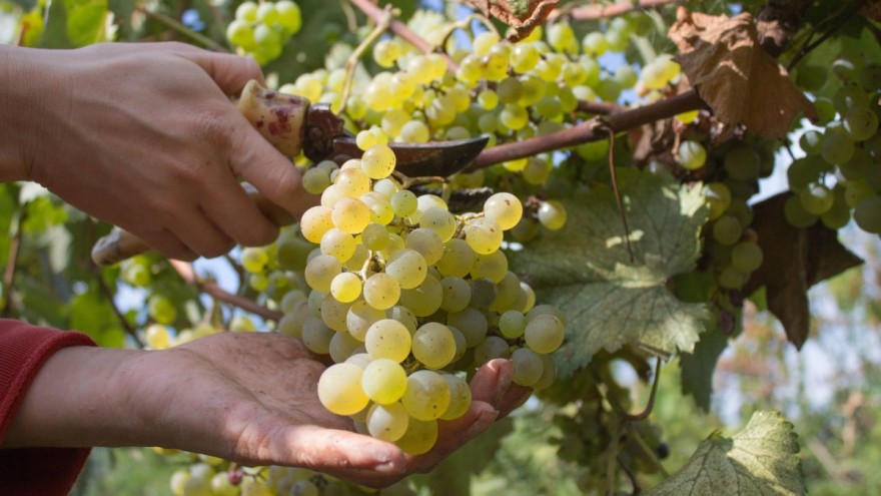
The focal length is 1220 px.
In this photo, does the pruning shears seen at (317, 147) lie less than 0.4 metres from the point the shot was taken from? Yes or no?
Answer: No.
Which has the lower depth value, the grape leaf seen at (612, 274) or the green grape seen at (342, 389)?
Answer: The green grape.
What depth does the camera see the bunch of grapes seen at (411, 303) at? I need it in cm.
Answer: 51.5 centimetres.
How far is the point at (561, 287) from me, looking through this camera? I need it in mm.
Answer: 656 millimetres.
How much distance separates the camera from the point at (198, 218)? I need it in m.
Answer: 0.653 metres.
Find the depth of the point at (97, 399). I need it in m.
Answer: 0.551 metres.
